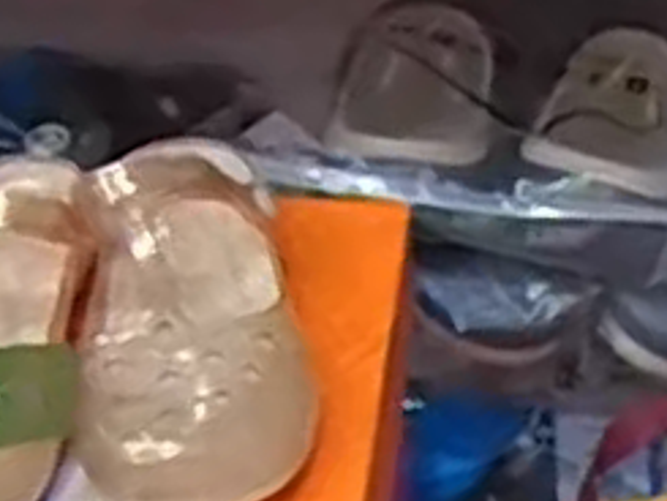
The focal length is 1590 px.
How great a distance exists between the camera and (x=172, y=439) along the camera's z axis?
0.571 m

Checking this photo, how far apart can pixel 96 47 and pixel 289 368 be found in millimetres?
422

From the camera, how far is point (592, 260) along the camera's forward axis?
30.99 inches

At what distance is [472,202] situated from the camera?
2.548 ft

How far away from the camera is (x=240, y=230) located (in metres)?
0.696

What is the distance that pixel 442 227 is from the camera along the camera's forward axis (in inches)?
30.98

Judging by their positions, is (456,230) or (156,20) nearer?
(456,230)

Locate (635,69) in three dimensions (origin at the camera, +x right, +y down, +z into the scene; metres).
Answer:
(0.165, -0.099, 0.861)

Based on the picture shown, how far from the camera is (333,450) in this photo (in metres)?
0.614

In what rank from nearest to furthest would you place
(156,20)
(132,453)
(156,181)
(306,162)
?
1. (132,453)
2. (156,181)
3. (306,162)
4. (156,20)

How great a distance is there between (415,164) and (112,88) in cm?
22.6

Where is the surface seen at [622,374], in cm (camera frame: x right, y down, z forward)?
(15.8, 6.8, 87.0)

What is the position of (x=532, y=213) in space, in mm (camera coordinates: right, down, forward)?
(98, -18, 781)

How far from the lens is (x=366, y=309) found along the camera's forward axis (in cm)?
69.1

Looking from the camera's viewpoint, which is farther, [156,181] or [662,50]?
[662,50]

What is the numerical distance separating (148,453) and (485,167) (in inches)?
12.40

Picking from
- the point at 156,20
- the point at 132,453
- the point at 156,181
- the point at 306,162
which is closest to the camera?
the point at 132,453

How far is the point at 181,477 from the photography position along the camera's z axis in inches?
22.37

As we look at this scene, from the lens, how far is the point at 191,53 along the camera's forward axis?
0.977m

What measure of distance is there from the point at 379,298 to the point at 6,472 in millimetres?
198

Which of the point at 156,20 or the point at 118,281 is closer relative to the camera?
the point at 118,281

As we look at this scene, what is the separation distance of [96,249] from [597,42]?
13.01 inches

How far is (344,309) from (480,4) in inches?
8.48
